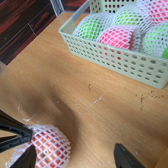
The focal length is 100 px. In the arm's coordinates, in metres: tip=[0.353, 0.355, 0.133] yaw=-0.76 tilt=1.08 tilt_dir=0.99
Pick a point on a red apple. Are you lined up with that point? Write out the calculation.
Red apple: pixel (51, 153)
Spot straight below the gripper: (95, 158)
Offset right in the image ≈ -0.054 m
Offset up in the image ≈ 0.002 m
Image right, in the arm's axes = (cos(yaw), sin(yaw)) = (cos(-0.76), sin(-0.76)) = (0.725, -0.689)
Image up, in the arm's axes = (-sin(yaw), cos(yaw)) = (0.689, 0.725)
Move = offset right × image right + offset up × image up = -0.054 × (0.725, -0.689) + 0.002 × (0.689, 0.725) = (-0.038, 0.039) m
New position = tip + move = (0.353, 0.355) + (-0.038, 0.039) = (0.315, 0.394) m
Distance to move = √((-0.038)² + 0.039²) = 0.054 m
Lined up (within 0.02 m)? 0.054 ≥ 0.02, so no
